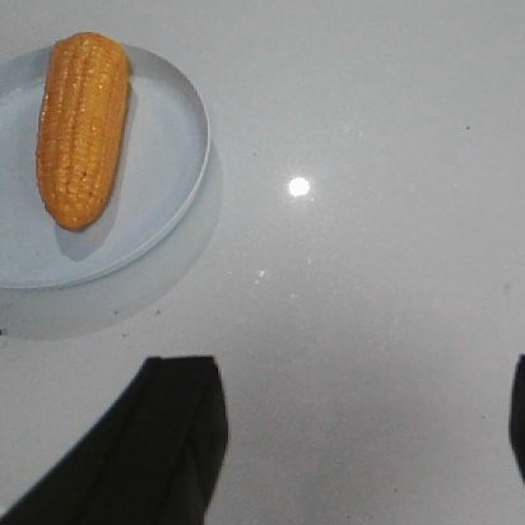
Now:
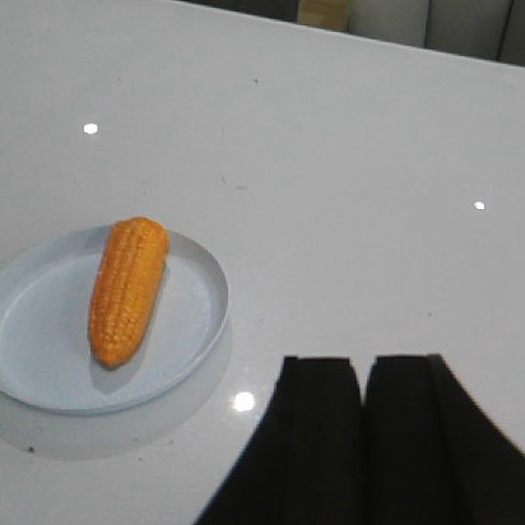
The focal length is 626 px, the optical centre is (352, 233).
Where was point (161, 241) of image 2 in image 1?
[115, 62]
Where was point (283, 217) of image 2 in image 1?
[274, 10]
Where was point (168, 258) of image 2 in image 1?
[134, 81]
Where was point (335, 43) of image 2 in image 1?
out of view
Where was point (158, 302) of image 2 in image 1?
[128, 141]
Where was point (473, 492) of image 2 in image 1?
on the gripper
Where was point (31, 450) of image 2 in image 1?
[0, 333]
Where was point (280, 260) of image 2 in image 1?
[274, 71]
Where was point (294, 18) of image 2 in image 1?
out of view
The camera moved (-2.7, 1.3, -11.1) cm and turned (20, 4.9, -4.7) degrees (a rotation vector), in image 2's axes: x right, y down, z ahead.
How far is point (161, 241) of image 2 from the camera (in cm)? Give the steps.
Same point in image 1: (115, 62)
Lens distortion: small
Without the rotation = (115, 62) rotated by (-20, -4.9, 4.7) degrees = (68, 262)
Parallax in x = 68 - 161 = -93 px
Pixels from centre = 68 - 352 = -284 px
Depth = (focal length * move right - pixels from centre * move ahead) / parallax = (626 * (-2.7) - (-284) * (-11.1)) / (-93) = (-1690.2 - 3152.4) / (-93) = -4842.6 / (-93) = 52.1 cm
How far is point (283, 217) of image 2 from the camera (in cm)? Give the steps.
Same point in image 1: (274, 10)
Lens distortion: small
Without the rotation = (274, 10) rotated by (-20, -4.9, 4.7) degrees = (234, 228)
Parallax in x = 234 - 283 = -49 px
Pixels from centre = 234 - 352 = -118 px
Depth = (focal length * move right - pixels from centre * move ahead) / parallax = (626 * (-2.7) - (-118) * (-11.1)) / (-49) = (-1690.2 - 1309.8) / (-49) = -3000 / (-49) = 61.2 cm
